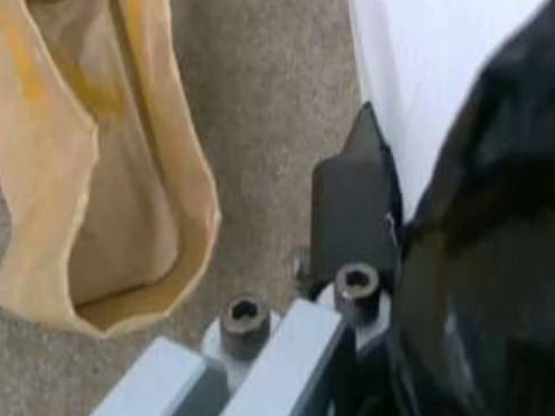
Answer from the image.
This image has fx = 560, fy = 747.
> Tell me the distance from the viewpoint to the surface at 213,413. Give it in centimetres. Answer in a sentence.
The surface at 213,413 has a depth from the camera of 8.3 centimetres.
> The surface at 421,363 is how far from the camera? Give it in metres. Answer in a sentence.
The surface at 421,363 appears at a camera distance of 0.077 metres.
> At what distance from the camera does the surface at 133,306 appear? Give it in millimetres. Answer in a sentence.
The surface at 133,306 appears at a camera distance of 265 millimetres.
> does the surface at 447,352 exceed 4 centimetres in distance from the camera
yep
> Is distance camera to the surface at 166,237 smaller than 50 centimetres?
yep
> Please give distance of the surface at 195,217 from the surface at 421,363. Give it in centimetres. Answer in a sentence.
The vector from the surface at 195,217 to the surface at 421,363 has a length of 20.7 centimetres.
